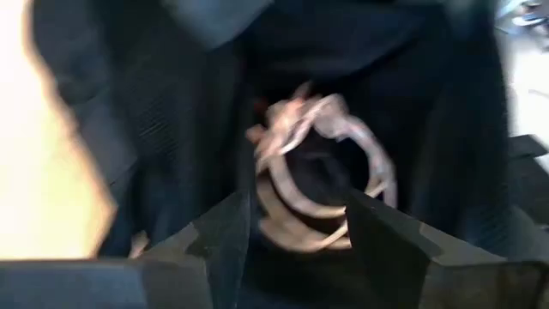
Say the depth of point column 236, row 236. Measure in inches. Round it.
3in.
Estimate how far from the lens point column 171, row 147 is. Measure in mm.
152mm.
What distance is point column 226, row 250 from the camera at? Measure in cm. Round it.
7cm.
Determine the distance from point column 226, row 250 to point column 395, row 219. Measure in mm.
47mm.
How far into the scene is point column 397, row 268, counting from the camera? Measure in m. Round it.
0.07m.
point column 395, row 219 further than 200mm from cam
No.
